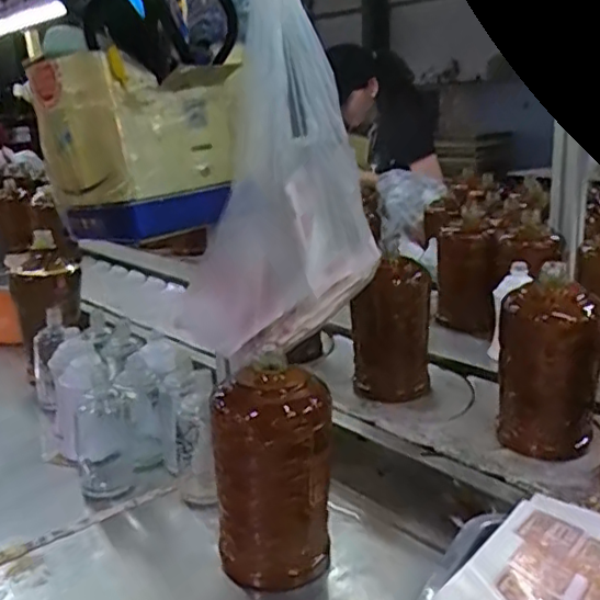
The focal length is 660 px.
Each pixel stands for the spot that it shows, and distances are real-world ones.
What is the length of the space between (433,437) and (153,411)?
0.990 feet

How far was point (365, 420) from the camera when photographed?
2.353 ft

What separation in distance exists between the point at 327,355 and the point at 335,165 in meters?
0.404

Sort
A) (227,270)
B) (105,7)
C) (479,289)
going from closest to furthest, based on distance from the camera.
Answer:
(105,7) → (227,270) → (479,289)

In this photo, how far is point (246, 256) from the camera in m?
0.563

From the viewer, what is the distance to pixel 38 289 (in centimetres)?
86.7

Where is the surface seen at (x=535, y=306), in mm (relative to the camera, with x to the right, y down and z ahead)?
(221, 6, 627)

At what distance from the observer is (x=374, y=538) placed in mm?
600

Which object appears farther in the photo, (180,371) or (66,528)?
(180,371)

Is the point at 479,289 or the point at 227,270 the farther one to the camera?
the point at 479,289

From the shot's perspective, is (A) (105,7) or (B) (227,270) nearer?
(A) (105,7)

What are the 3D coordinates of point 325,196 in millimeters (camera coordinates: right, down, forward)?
(20, -84, 536)

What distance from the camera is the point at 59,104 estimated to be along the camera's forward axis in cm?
49.3

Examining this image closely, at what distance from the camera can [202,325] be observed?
588mm

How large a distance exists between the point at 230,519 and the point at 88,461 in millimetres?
243

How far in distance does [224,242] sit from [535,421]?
13.82 inches

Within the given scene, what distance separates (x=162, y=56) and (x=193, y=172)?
3.51 inches

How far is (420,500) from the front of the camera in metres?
0.675

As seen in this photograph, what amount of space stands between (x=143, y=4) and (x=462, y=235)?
25.02 inches

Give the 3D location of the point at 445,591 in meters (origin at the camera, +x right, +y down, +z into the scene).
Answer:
(0.086, 0.172, 0.396)

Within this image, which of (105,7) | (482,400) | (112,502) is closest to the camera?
(105,7)

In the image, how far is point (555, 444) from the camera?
651mm

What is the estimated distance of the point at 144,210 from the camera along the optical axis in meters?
0.500
